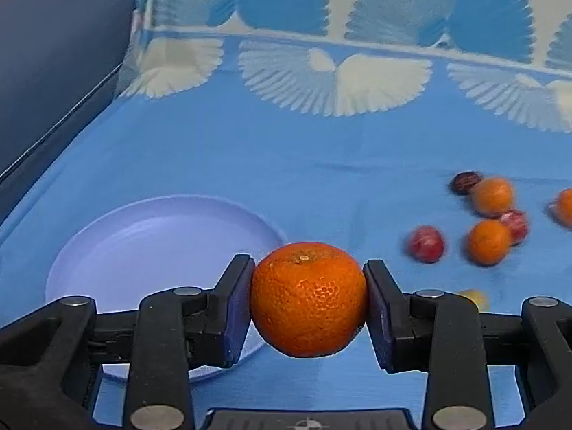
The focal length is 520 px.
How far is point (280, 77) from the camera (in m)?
0.700
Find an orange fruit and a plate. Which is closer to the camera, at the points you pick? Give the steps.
Orange fruit: at (308, 291), depth ≈ 12.1 cm
Plate: at (144, 248), depth ≈ 42.1 cm
Depths: 12.1 < 42.1
Answer: orange fruit
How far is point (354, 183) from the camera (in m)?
0.513
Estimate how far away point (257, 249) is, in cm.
41.7
